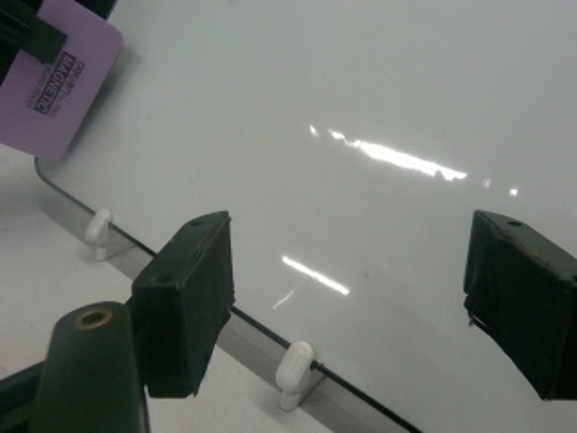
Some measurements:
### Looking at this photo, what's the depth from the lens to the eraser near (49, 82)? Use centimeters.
27.8

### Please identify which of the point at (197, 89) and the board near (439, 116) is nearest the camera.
board near (439, 116)

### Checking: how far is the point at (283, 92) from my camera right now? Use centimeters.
22.9

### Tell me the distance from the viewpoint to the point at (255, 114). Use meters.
0.236

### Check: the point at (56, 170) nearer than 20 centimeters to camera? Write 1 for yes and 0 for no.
0

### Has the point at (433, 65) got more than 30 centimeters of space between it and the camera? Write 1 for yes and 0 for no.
0

